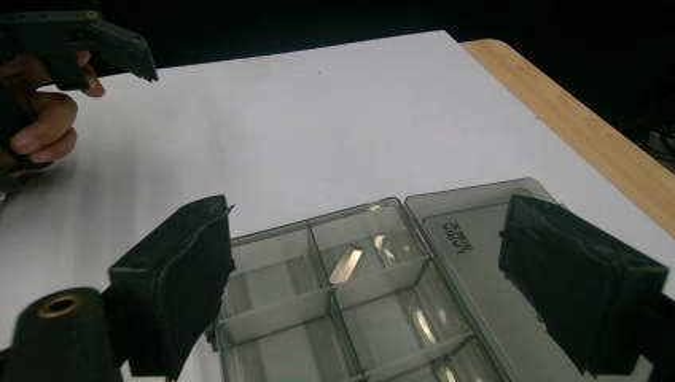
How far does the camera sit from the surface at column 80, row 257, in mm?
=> 246 mm
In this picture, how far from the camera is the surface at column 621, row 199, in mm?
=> 307 mm
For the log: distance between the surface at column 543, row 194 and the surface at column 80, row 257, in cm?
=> 37 cm
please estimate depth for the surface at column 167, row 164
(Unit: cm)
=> 31 cm
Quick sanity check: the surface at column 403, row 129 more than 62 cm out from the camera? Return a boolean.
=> false
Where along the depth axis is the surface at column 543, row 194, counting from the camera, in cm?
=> 29 cm
